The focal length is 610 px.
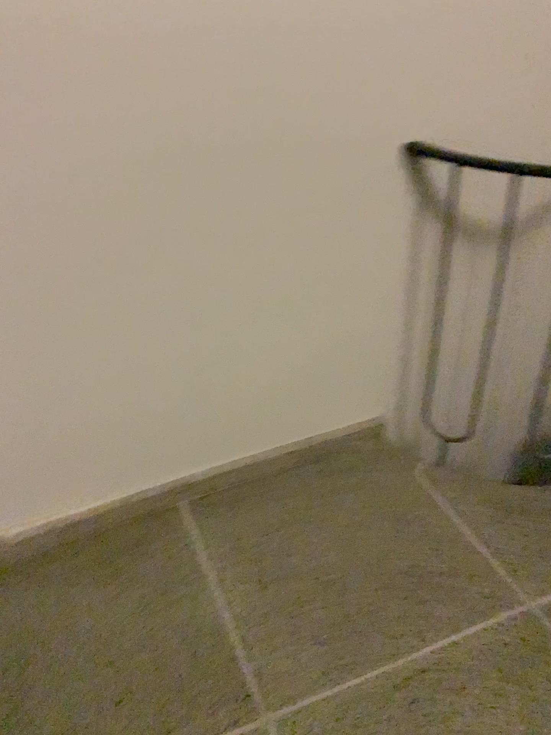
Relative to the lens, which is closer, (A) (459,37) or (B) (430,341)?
(A) (459,37)

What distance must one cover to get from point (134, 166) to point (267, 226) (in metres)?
0.35

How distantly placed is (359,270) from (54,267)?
78cm

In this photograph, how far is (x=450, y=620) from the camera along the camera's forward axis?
56.5 inches

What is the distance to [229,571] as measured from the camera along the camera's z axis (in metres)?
1.58

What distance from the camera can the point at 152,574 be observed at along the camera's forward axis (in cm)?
159

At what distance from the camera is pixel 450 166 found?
161 centimetres

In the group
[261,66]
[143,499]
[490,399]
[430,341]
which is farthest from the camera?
[490,399]

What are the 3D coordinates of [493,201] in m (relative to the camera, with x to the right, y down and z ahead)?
(0.63, -0.45, 1.74)

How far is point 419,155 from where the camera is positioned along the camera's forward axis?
61.1 inches

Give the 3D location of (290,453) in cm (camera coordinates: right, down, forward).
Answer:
(5, 29, 190)

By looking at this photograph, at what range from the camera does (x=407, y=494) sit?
178cm

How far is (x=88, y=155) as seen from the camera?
49.3 inches

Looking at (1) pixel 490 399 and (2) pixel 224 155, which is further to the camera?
(1) pixel 490 399

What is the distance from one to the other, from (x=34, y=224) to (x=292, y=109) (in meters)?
0.62

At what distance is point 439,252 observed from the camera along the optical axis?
175 cm

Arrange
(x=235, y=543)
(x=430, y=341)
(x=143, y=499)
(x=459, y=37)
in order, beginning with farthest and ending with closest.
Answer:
(x=430, y=341)
(x=143, y=499)
(x=235, y=543)
(x=459, y=37)

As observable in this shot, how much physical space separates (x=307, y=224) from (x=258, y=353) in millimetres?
377

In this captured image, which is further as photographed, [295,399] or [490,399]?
[490,399]

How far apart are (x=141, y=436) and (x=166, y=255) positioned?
522 mm

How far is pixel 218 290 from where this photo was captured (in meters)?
1.53

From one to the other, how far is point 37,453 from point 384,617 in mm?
950

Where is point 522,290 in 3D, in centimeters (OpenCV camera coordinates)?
(80, -23, 198)
